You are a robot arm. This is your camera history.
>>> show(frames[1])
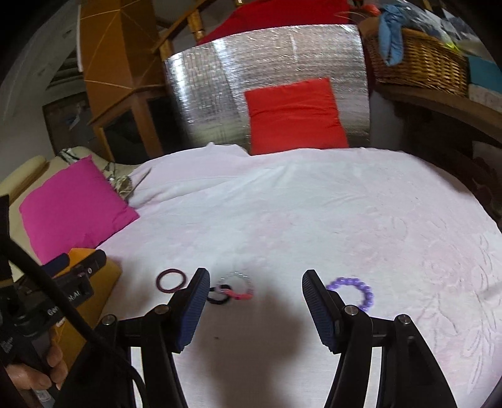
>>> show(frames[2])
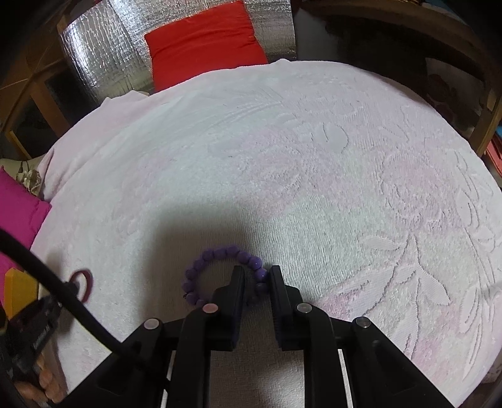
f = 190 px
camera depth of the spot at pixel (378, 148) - 0.175m
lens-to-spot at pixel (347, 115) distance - 0.211m
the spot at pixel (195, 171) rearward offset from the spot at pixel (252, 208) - 0.035m
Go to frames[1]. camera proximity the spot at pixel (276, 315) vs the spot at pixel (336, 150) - the spot at pixel (276, 315)
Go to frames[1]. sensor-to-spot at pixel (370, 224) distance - 0.281m
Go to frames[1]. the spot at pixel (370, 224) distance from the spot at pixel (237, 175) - 0.387m
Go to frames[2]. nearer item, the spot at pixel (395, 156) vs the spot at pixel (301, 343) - the spot at pixel (301, 343)
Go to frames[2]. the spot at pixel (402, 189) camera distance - 0.144m
